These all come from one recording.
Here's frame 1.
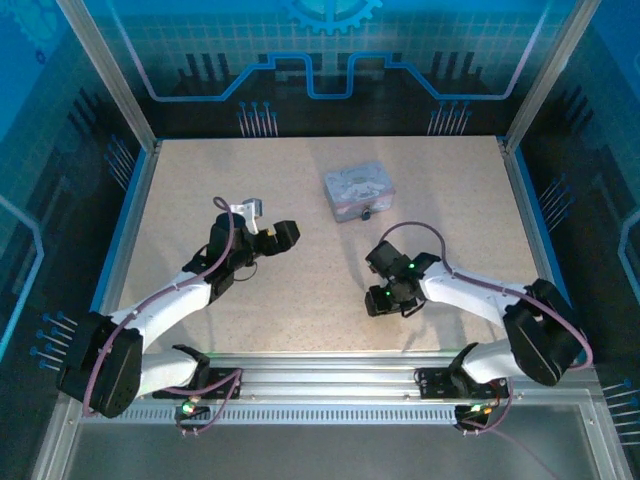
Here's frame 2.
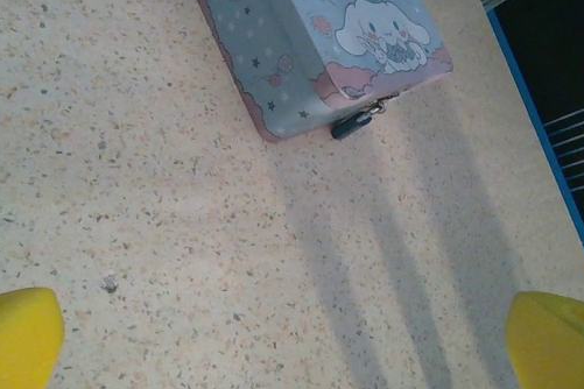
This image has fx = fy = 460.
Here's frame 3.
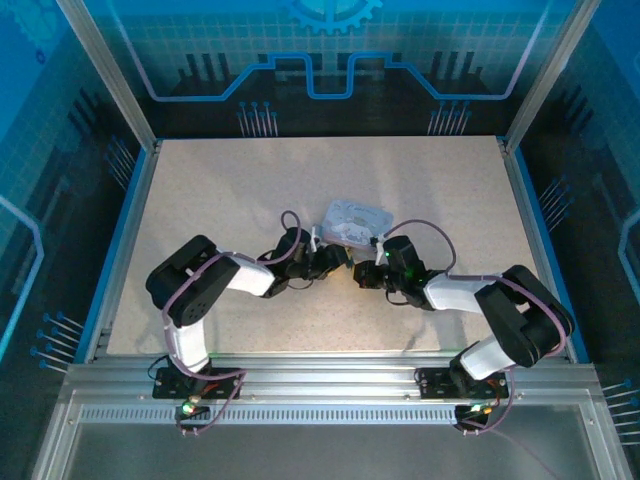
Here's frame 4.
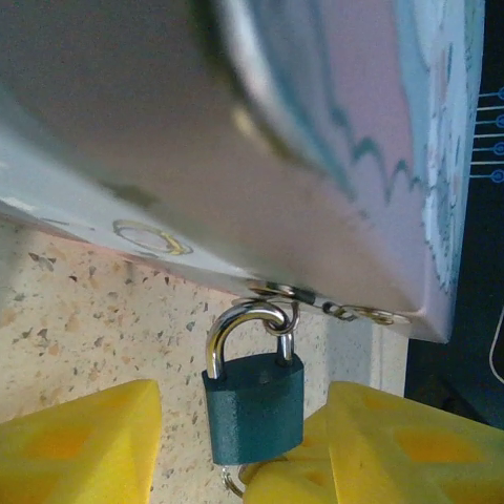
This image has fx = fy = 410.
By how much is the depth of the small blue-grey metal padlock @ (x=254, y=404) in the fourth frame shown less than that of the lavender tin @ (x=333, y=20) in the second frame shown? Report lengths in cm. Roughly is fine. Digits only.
19
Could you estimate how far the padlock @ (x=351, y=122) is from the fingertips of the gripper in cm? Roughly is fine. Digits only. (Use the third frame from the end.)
27
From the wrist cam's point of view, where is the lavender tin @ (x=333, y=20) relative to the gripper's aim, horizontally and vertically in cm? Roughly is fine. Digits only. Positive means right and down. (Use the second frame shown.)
(3, -1)
